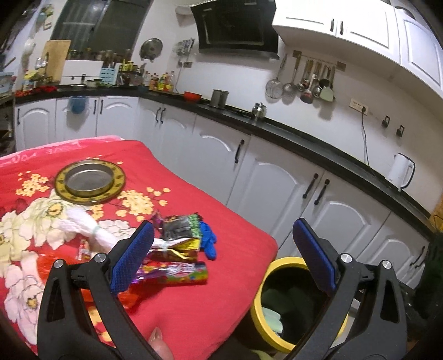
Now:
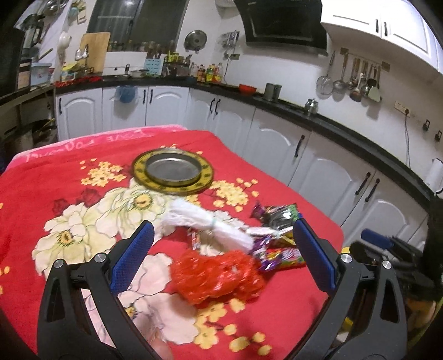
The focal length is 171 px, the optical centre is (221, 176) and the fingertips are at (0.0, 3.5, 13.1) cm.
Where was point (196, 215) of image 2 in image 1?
[82, 223]
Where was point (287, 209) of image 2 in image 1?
[186, 219]
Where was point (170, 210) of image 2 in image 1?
[67, 217]
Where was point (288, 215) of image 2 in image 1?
[187, 226]
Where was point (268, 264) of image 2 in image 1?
[138, 277]
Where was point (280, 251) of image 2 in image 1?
[165, 264]
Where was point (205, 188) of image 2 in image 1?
[112, 198]
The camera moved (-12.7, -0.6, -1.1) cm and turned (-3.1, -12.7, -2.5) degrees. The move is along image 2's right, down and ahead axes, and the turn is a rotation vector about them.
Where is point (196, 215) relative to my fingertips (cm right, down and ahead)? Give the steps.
Match in image 1: (82, 223)
Lens distortion: too large to triangulate
Estimated depth ≈ 23.9 cm
Right of the camera ≈ -3.5 cm
Down from the camera ≈ 5.7 cm
From the fingertips = (right, down, depth) − fingertips = (-3.5, 5.7, 23.9) − (0.0, 3.5, 13.1) = (-3.5, 2.2, 10.8) cm
Is that point where the fingertips would close? no
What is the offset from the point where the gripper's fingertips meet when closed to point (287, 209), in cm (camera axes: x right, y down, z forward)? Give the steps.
Match in image 1: (186, 219)
Lens distortion: too large to triangulate
Estimated depth ≈ 30.6 cm
Right of the camera ≈ 12.7 cm
Down from the camera ≈ 6.4 cm
From the fingertips = (right, down, depth) − fingertips = (12.7, 6.4, 30.6) − (0.0, 3.5, 13.1) = (12.7, 2.9, 17.5) cm
Is that point where the fingertips would close? no
